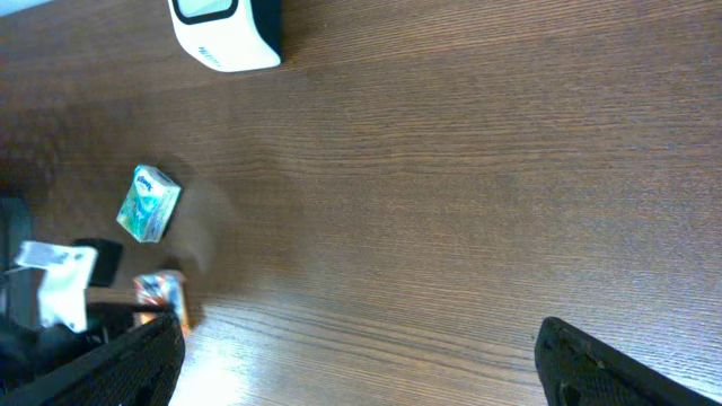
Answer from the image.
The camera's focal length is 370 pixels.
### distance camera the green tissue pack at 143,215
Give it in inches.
16.0 inches

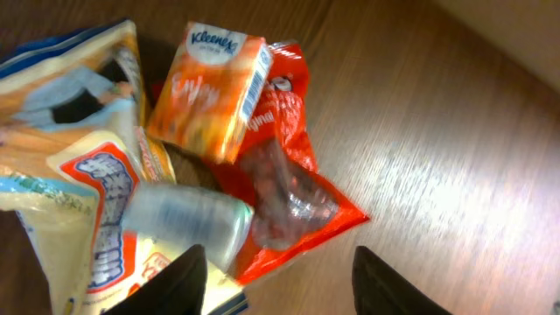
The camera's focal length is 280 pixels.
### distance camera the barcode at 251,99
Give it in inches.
6.9 inches

